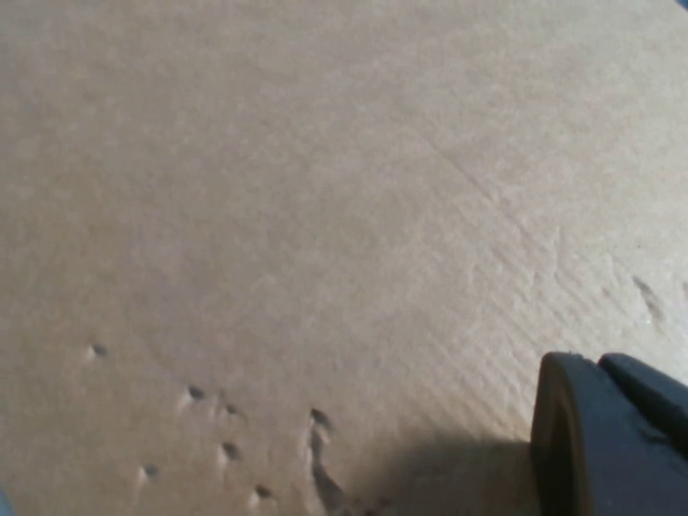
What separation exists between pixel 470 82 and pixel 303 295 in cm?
8.7

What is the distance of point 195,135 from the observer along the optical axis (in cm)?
13.7

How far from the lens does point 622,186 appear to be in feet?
0.56

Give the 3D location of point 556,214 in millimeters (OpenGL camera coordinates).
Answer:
(51, 12, -156)

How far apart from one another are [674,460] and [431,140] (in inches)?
3.92

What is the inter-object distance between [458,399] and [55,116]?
9.5 centimetres

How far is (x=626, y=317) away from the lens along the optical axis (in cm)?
14.3

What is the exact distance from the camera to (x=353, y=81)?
161 mm

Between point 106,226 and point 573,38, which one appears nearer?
point 106,226

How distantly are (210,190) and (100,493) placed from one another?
0.06m

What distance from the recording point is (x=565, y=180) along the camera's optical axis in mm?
164

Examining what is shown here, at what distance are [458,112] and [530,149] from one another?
0.02 m

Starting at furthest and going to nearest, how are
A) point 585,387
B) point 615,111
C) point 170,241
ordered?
point 615,111
point 170,241
point 585,387

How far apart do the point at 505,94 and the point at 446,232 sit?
0.188 ft

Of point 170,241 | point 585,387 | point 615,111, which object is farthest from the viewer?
point 615,111

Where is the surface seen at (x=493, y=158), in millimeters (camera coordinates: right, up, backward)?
(38, 26, -161)

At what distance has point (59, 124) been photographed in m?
0.13

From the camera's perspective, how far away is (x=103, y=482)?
0.313 ft

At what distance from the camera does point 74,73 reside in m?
0.14

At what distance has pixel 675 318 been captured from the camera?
147 millimetres

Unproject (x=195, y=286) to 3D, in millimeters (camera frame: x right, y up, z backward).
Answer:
(-26, -4, -117)

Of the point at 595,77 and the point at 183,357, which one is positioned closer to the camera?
the point at 183,357
